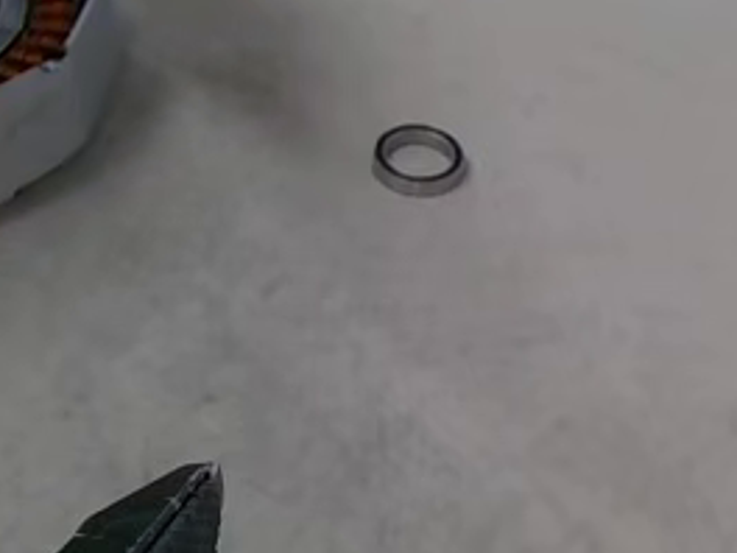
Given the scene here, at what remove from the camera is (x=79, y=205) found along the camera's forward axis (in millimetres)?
221

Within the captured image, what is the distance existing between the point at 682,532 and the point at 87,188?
0.431 ft

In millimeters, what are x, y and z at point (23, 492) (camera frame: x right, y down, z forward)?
(-53, 33, 173)

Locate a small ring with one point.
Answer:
[422, 157]

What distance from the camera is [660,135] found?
24.6 centimetres

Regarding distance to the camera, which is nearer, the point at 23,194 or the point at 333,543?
the point at 333,543

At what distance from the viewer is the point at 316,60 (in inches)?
10.29

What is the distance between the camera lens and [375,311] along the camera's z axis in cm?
20.4

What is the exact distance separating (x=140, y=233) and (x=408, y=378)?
0.06m

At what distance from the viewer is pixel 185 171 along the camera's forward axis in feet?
0.75

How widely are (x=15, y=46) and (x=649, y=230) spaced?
13.0 centimetres

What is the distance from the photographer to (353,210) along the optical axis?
8.81 inches

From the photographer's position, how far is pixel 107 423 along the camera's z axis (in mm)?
183

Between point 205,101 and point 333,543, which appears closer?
point 333,543

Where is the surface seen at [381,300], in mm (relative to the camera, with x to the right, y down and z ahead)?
(3, 4, 206)

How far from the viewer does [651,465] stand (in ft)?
0.59

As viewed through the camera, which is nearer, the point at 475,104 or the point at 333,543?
the point at 333,543

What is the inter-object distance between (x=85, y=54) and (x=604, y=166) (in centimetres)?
10.9
